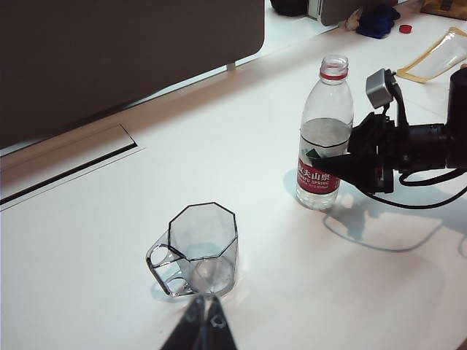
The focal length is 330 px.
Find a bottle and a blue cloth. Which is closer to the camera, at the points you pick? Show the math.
Bottle: at (328, 111), depth ≈ 39.3 cm
Blue cloth: at (376, 22), depth ≈ 95.0 cm
Comparison: 39.3 < 95.0
Closer to the camera: bottle
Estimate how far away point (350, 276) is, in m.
0.430
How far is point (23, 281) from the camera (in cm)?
45.5
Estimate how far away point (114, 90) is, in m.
0.689
